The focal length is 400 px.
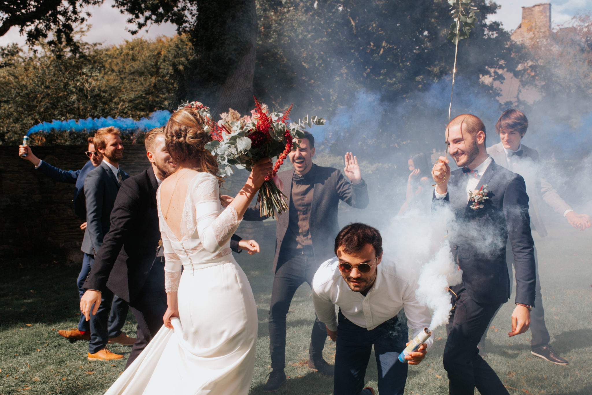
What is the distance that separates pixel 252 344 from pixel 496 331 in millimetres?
4035

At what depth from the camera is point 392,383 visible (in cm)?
270

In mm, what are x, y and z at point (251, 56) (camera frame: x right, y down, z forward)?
(-1511, -4803, 13492)

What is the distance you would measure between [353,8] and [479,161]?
605 inches

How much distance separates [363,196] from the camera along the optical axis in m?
4.24

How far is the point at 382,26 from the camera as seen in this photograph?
16.3 m

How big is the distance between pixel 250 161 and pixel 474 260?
182 cm

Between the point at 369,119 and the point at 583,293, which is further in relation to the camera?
the point at 369,119

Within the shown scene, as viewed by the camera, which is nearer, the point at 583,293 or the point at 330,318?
the point at 330,318

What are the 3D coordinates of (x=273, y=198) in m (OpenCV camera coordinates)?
(-0.15, 0.00, 2.70)

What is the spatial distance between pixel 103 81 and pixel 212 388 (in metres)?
21.2

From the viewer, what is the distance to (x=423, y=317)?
8.87ft

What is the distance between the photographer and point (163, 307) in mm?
3162

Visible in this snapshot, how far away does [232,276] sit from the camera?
2486mm

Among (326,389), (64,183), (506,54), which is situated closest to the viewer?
(326,389)

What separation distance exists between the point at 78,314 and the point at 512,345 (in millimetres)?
5857

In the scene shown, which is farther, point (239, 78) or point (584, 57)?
point (584, 57)

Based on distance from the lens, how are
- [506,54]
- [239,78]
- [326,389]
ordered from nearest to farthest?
[326,389], [239,78], [506,54]

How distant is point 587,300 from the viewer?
6523 mm

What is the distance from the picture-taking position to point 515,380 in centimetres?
384

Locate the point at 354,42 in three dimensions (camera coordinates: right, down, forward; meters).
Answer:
(2.46, -6.52, 16.72)

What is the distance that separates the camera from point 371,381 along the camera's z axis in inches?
150

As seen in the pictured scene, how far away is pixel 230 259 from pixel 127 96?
25.0 metres
